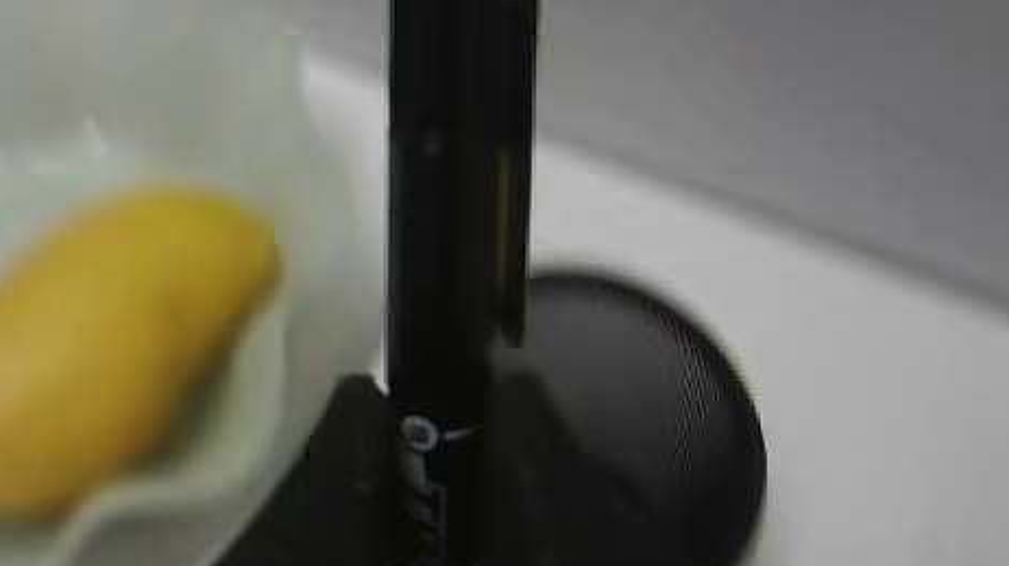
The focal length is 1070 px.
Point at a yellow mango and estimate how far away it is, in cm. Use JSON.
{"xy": [59, 382], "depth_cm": 29.9}
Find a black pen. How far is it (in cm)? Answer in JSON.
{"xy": [460, 27], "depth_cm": 8.8}
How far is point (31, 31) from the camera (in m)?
0.379
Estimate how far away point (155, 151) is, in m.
0.392
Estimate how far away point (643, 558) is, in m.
0.082
